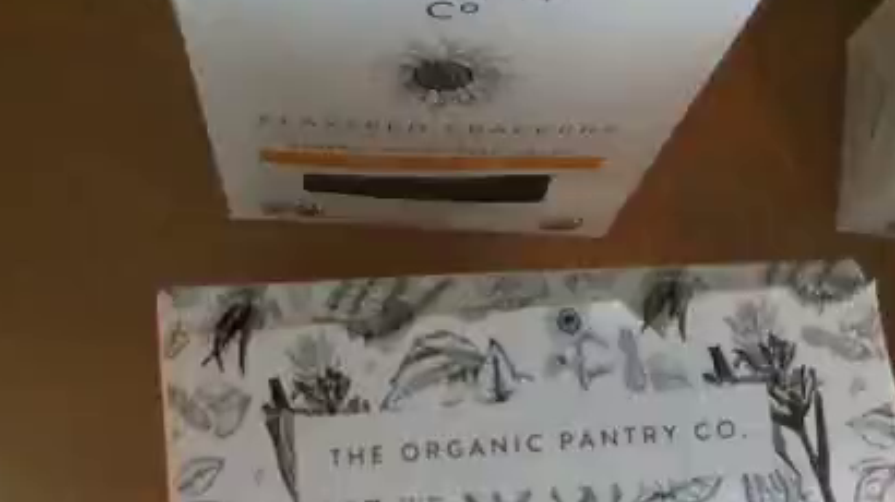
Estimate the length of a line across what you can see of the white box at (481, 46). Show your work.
Actual size ≈ 11.7 cm
Edges: (186, 46), (728, 46)
Size in the image = 728 - 186 = 542 px
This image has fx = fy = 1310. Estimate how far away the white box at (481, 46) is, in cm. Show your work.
Depth = focal length · actual size / size in the image = 1310 · 11.7 / 542 = 28.3 cm
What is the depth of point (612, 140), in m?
0.334
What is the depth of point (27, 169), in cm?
41.8
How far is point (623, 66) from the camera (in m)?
0.293
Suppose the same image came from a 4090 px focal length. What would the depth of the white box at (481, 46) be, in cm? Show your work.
Depth = focal length · actual size / size in the image = 4090 · 11.7 / 542 = 88.3 cm
